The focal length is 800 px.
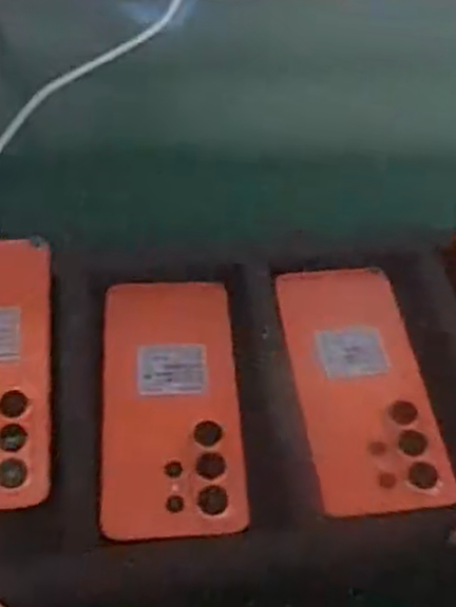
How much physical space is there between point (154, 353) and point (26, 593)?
0.149m

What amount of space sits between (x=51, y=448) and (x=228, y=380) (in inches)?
4.25

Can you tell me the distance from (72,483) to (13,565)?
0.051 meters

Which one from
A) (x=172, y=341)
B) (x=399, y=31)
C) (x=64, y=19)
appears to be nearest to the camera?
(x=172, y=341)

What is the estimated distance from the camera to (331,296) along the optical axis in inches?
19.99

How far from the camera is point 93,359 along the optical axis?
18.55 inches

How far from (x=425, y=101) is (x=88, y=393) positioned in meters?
0.774

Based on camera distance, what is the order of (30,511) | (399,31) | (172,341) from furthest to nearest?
(399,31)
(172,341)
(30,511)

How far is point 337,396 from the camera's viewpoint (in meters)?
0.468

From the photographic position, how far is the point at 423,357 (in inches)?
19.28

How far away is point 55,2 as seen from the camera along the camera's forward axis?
5.067 feet

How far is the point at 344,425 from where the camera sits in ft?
1.498

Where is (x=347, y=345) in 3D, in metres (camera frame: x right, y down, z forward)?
(0.074, 0.026, 0.491)

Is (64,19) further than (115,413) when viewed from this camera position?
Yes

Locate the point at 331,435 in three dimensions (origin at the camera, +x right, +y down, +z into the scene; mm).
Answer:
(59, 75, 450)

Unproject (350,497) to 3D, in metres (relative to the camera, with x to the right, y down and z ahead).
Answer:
(0.066, 0.105, 0.429)

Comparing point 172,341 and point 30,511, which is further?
point 172,341

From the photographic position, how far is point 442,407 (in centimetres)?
47.0

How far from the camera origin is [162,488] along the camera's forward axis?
42.6 cm

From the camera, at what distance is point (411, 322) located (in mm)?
503

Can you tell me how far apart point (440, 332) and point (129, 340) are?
193 millimetres

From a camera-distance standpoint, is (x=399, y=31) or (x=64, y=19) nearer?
(x=399, y=31)

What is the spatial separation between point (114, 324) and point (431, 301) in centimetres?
20.1
